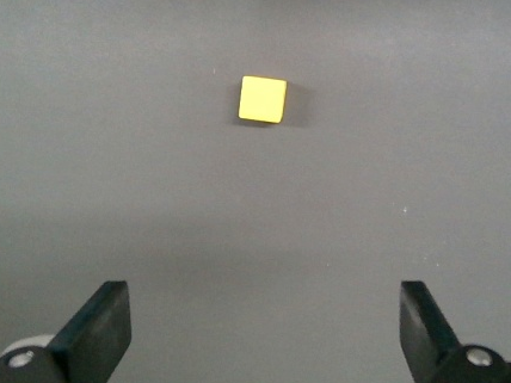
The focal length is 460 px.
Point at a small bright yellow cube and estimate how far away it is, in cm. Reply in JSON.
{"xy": [263, 96], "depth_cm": 55.0}
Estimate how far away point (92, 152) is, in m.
0.61
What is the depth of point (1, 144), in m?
0.62
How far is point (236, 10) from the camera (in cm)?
58.7
